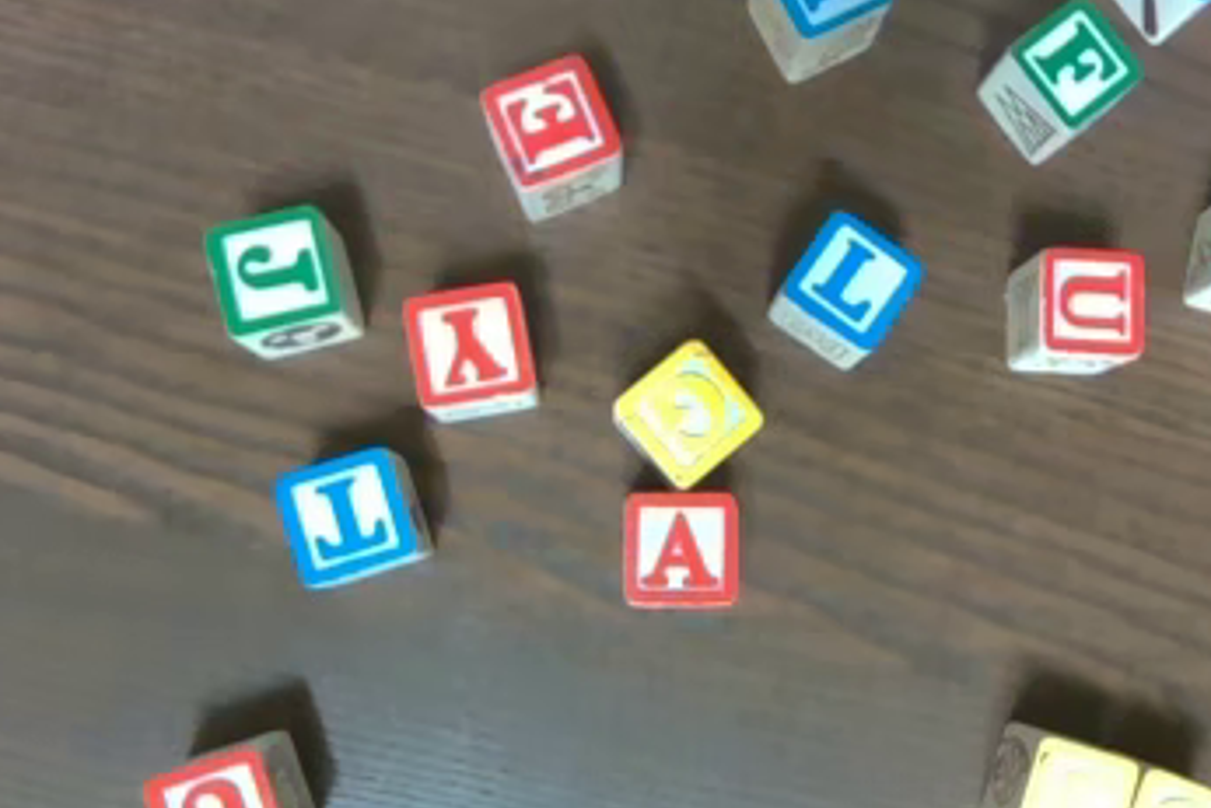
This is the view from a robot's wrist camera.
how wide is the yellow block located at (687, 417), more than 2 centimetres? yep
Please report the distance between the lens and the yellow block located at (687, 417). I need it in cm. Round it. I'd estimate 31 centimetres.
